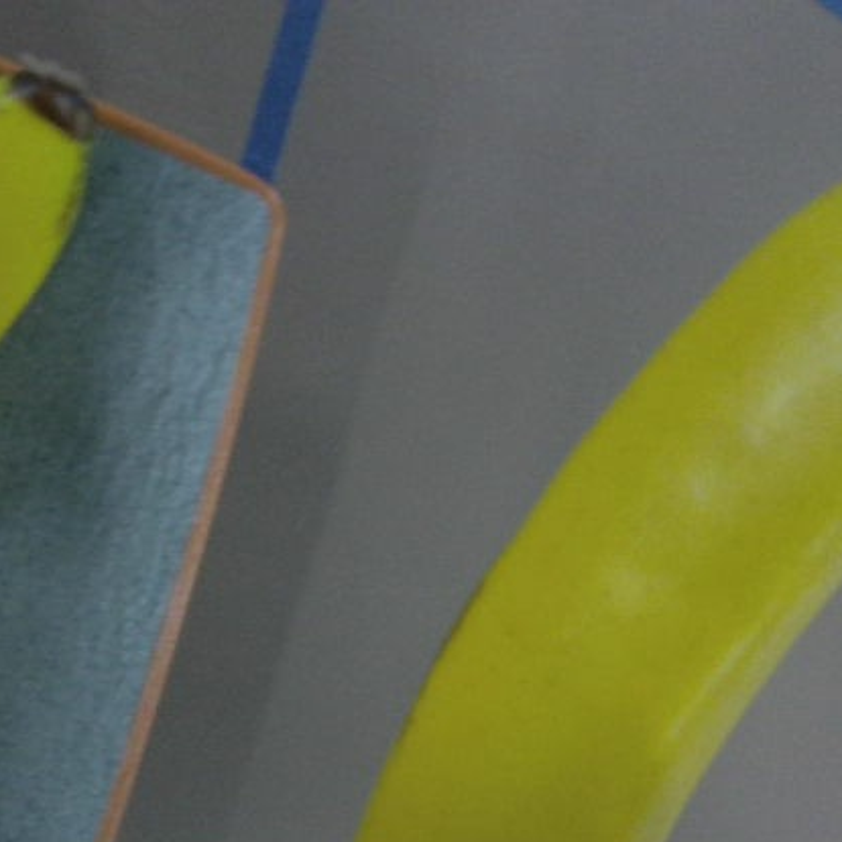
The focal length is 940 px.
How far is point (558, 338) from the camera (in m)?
0.32
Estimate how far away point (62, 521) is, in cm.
21.9
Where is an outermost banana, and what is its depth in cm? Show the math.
Pixel: (814, 395)
Edges: (563, 466), (806, 622)
Size in pixels = √((806 - 563)² + (622 - 466)²) = 289 px
Real size ≈ 3.1 cm
Depth = focal length · real size / size in pixels = 940 · 3.1 / 289 = 10.1 cm
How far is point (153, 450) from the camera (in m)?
0.22
